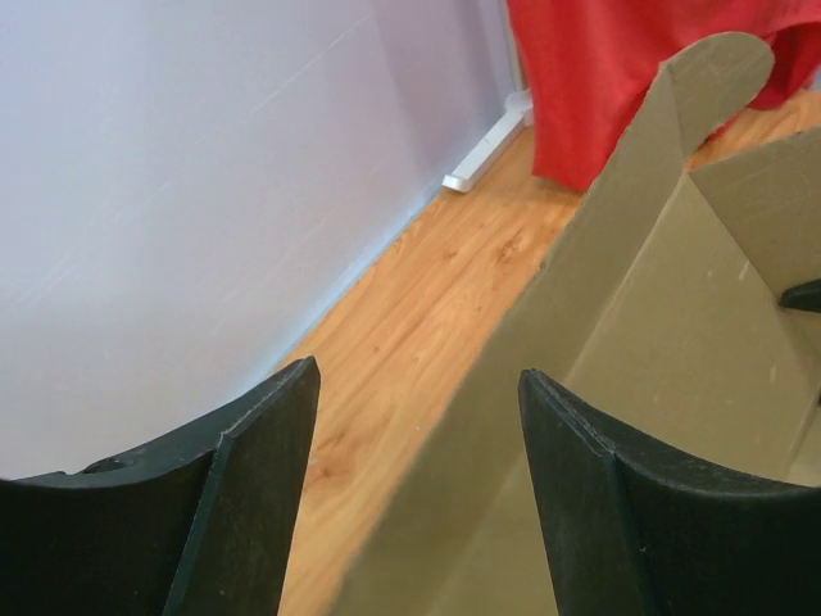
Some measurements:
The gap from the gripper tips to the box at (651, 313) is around 0.13 metres.
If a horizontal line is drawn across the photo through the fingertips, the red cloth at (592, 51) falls above it.
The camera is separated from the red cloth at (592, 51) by 0.47 metres.
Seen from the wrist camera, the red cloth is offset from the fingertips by 0.15 metres to the right.
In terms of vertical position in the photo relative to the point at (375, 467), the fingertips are further up.
